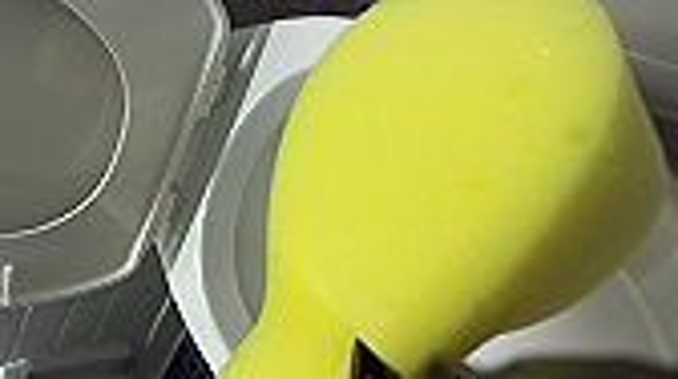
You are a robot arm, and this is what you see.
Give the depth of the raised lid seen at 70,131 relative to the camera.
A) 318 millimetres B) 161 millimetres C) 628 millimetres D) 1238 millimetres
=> A
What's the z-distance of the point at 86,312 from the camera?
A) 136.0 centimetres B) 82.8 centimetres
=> B
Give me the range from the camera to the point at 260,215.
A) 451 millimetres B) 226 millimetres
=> A
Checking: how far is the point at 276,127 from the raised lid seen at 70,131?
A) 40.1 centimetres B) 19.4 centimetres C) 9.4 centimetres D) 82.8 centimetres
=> B
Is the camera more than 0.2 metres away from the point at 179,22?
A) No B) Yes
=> B
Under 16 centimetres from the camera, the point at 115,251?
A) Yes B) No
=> B
